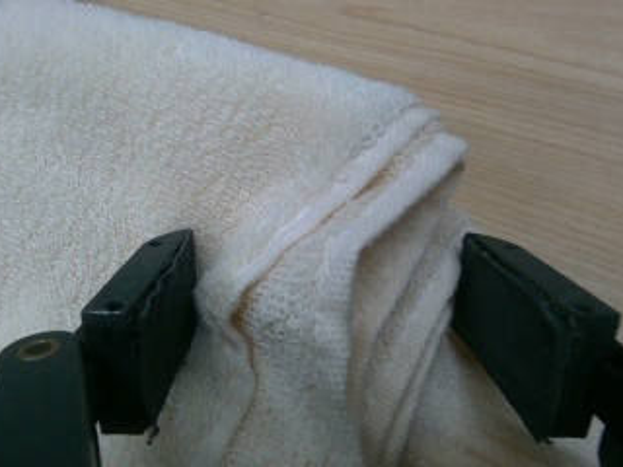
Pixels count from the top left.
In terms of distance to the camera, which is greater: the towel at <337, 283> or the spot at <76, 96>? spot at <76, 96>
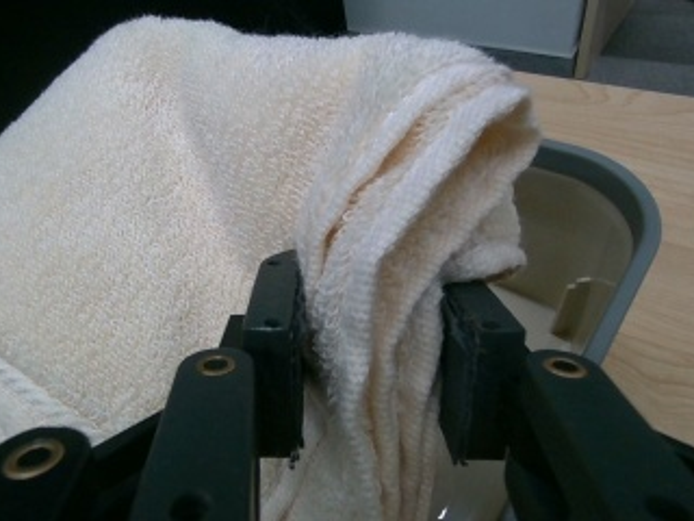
In terms of distance to the camera, which is greater: the spot at <489, 333> or the towel at <111, 218>? towel at <111, 218>
